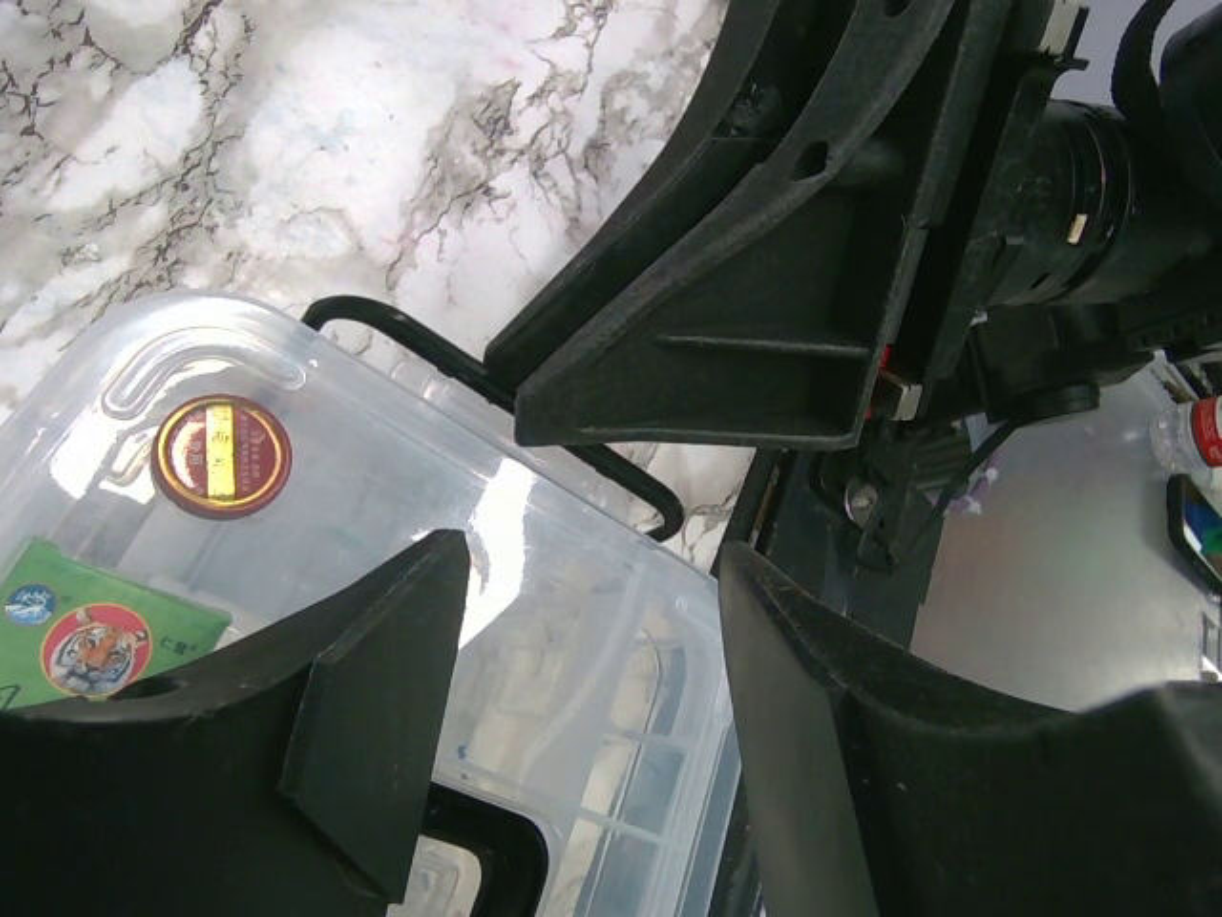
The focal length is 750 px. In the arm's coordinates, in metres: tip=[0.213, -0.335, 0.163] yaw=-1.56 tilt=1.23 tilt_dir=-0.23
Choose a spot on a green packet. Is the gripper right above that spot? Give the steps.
Green packet: at (86, 631)
Going straight down, the gripper lands at: (368, 618)
Offset right in the picture ~ -0.080 m
Offset up in the picture ~ -0.015 m
Picture right, in the arm's axes = (cos(yaw), sin(yaw)) = (cos(-1.56), sin(-1.56)) = (0.011, -1.000)
Picture up, in the arm's axes = (-sin(yaw), cos(yaw)) = (1.000, 0.011)
Move = offset right * picture right + offset up * picture up = -0.080 * (0.011, -1.000) + (-0.015) * (1.000, 0.011) = (-0.016, 0.080) m
Goal = tip + move = (0.213, -0.335) + (-0.016, 0.080) = (0.197, -0.255) m
Length of the move = sqrt((-0.016)**2 + 0.080**2) = 0.082 m
Lined up (within 0.02 m)? 0.082 >= 0.02, so no
